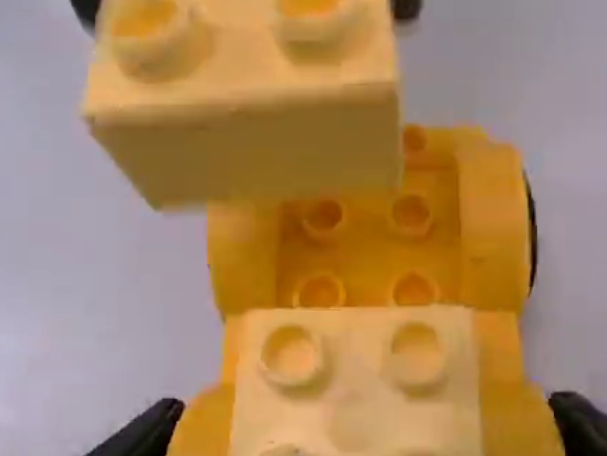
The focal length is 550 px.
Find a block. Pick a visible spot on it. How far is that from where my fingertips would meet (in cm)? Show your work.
Where the fingertips would meet: at (369, 427), depth ≈ 9.5 cm
Block: at (244, 73), depth ≈ 5.4 cm
Forward = object depth - fingertip depth = 5.4 - 9.5 = -4.1 cm
Right of the fingertips ≈ -1.3 cm
Down from the fingertips ≈ -5.0 cm
Distance = √(forward² + right² + down²) = √((-4.1)² + (-1.3)² + (-5.0)²) = 6.6 cm
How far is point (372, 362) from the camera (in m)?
0.074
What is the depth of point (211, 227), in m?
0.094
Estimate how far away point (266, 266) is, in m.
0.094
